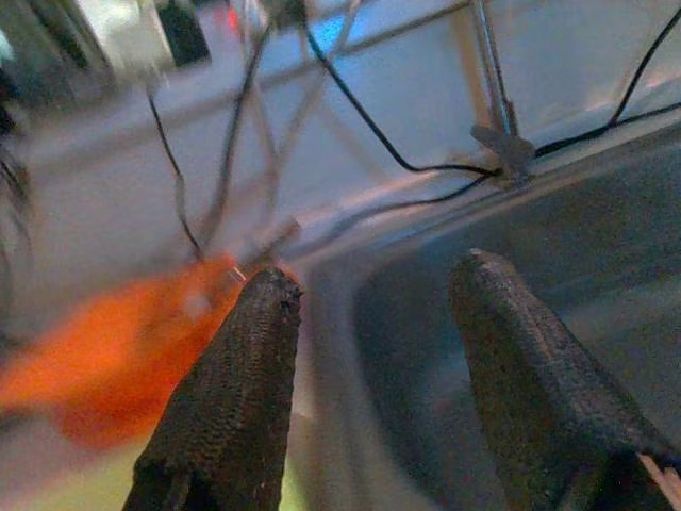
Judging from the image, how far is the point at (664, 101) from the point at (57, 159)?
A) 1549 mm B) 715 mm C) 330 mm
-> B)
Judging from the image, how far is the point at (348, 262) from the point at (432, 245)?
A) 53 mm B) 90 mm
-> B)
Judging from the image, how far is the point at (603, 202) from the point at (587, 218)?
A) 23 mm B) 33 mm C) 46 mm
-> A)
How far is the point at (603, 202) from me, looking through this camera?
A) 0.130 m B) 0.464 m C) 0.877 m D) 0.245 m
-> B)
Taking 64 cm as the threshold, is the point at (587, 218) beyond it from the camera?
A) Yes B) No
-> B)
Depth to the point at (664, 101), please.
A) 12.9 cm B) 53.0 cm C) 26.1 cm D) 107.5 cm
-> B)
